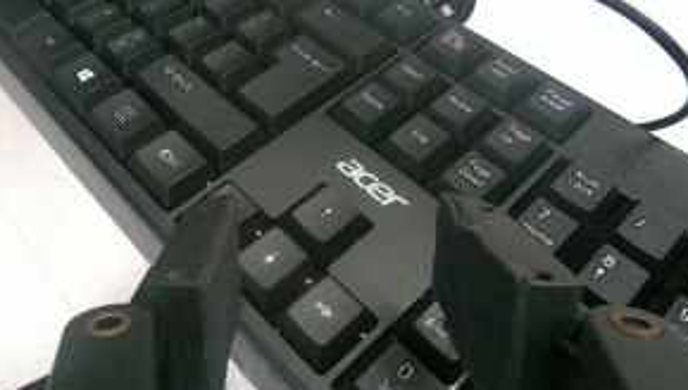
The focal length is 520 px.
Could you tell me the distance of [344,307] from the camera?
0.399 ft

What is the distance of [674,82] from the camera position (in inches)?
8.38

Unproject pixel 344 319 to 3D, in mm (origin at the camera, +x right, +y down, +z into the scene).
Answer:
(0, 29, 120)

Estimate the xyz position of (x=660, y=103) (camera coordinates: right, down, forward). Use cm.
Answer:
(11.7, -3.4, 20.5)

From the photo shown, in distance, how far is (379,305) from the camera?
0.126 meters

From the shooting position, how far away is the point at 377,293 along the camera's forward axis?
0.420 feet

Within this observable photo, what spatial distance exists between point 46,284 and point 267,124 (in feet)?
0.257

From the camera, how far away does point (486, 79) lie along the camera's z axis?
16.8cm

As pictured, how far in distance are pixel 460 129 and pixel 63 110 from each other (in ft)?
0.405

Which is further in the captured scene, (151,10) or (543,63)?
(543,63)

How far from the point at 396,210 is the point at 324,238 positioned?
0.075 feet

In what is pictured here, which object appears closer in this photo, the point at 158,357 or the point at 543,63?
the point at 158,357

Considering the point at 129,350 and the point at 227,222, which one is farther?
the point at 227,222

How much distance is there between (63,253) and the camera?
0.144 m

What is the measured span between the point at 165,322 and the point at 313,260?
6.5 centimetres

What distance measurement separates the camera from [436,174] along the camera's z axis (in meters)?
0.150

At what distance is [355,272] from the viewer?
131mm
